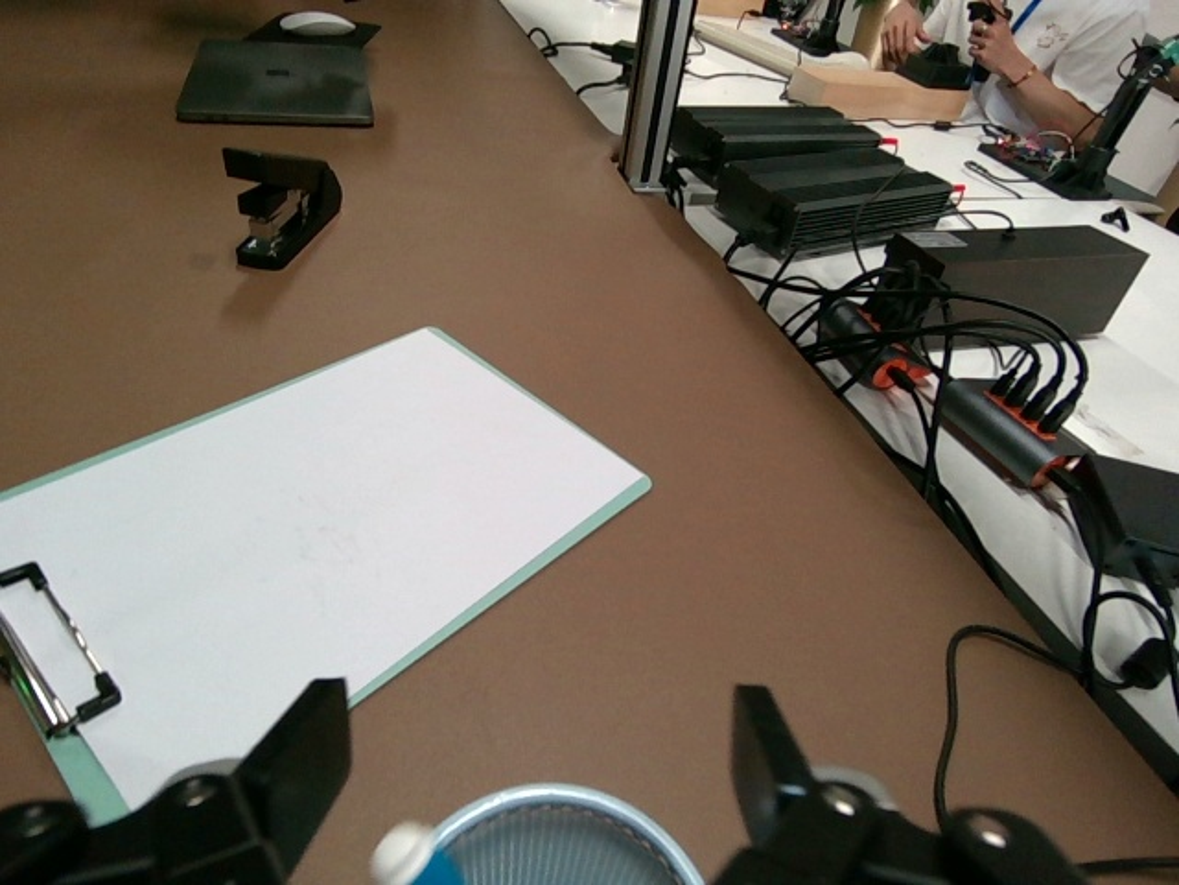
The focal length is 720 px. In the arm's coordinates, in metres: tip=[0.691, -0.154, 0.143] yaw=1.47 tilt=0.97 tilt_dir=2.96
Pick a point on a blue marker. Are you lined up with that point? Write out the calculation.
Blue marker: pixel (408, 858)
Going straight down, the gripper lands at: (534, 796)
Error right in the image ≈ -0.033 m
Error up in the image ≈ -0.015 m
Image right, in the arm's axes = (cos(yaw), sin(yaw)) = (cos(1.47), sin(1.47)) = (0.101, 0.995)
Image up, in the arm's axes = (-sin(yaw), cos(yaw)) = (-0.995, 0.101)
Move = error right · image right + error up · image up = -0.033 · (0.101, 0.995) + (-0.015) · (-0.995, 0.101) = (0.012, -0.034) m
Target = tip + move = (0.691, -0.154) + (0.012, -0.034) = (0.703, -0.188) m
Distance to move = √(0.012² + (-0.034)²) = 0.036 m
Lined up (within 0.02 m)? 0.036 ≥ 0.02, so no
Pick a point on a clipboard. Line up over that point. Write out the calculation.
Clipboard: pixel (317, 530)
Going straight down, the gripper lands at: (534, 796)
Error right in the image ≈ -0.118 m
Error up in the image ≈ 0.172 m
Image right, in the arm's axes = (cos(yaw), sin(yaw)) = (cos(1.47), sin(1.47)) = (0.101, 0.995)
Image up, in the arm's axes = (-sin(yaw), cos(yaw)) = (-0.995, 0.101)
Move = error right · image right + error up · image up = -0.118 · (0.101, 0.995) + 0.172 · (-0.995, 0.101) = (-0.183, -0.100) m
Target = tip + move = (0.691, -0.154) + (-0.183, -0.100) = (0.508, -0.254) m
Distance to move = √((-0.183)² + (-0.100)²) = 0.209 m
Lined up before the move (within 0.02 m)? 0.209 ≥ 0.02, so no
